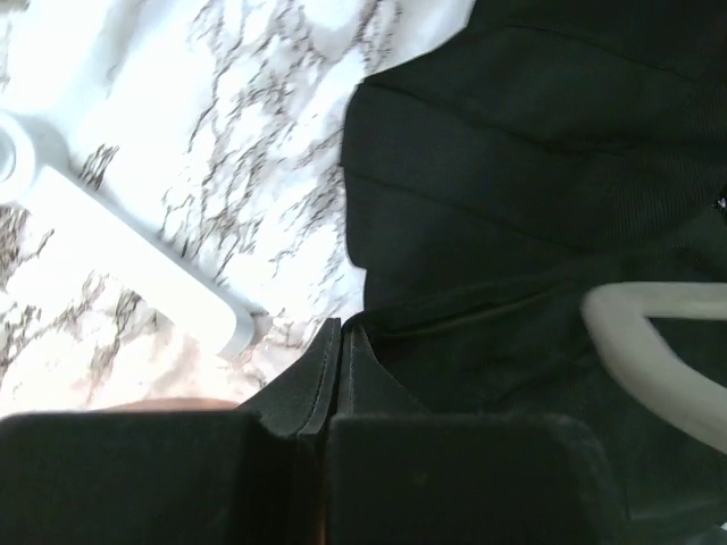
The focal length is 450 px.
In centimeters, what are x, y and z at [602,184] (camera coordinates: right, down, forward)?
(9.8, -3.9, 18.4)

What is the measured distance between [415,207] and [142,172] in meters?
0.185

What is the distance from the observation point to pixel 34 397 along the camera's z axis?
0.997ft

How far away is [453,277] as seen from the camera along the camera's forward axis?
0.207m

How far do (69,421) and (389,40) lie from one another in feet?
0.913

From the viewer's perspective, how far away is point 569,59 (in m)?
0.182

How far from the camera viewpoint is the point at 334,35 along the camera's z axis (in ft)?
0.870

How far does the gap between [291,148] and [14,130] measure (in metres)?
0.159

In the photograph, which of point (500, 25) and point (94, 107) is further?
point (94, 107)

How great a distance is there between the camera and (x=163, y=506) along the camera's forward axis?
0.030 meters

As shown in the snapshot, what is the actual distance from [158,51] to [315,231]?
0.147 meters

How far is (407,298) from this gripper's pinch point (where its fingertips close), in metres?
0.073

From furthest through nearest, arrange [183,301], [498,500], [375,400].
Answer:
[183,301] > [375,400] > [498,500]

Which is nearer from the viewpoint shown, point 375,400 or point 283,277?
point 375,400

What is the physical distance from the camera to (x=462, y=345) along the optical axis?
0.674ft

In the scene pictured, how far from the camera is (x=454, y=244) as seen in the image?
0.671ft

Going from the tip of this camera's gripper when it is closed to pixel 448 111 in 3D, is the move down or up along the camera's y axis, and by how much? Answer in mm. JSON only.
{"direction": "up", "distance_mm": 92}

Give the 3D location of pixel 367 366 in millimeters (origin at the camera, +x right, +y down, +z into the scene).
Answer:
(0, 20, 103)

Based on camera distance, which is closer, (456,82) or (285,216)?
(456,82)

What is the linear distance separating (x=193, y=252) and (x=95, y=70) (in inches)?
5.06

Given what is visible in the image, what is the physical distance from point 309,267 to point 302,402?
0.668 feet

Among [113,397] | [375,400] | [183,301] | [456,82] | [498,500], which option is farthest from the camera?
[113,397]

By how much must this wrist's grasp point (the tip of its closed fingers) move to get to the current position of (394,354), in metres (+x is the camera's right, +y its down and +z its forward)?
(0.019, 0.017, 0.057)

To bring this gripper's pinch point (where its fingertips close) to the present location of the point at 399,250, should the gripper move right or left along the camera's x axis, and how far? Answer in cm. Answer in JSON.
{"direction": "right", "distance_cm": 2.2}

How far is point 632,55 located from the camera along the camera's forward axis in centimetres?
17.6

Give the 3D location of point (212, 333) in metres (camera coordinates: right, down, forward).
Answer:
(-0.093, 0.033, 0.268)

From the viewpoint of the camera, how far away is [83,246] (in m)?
0.270
